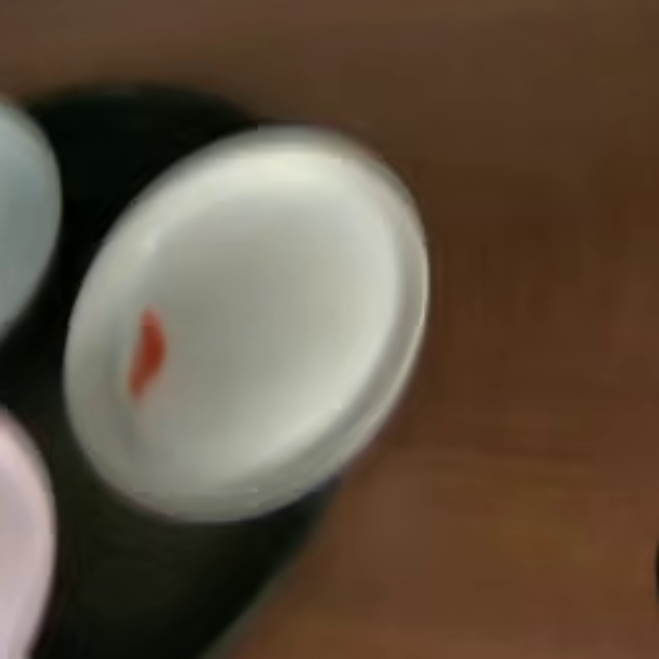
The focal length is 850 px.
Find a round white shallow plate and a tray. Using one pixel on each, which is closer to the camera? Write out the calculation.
Round white shallow plate: at (248, 313), depth ≈ 42.3 cm
Tray: at (162, 579), depth ≈ 37.0 cm
Comparison: 37.0 < 42.3
Closer to the camera: tray
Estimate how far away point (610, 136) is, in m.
0.435
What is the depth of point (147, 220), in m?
0.455
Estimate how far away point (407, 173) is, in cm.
45.8
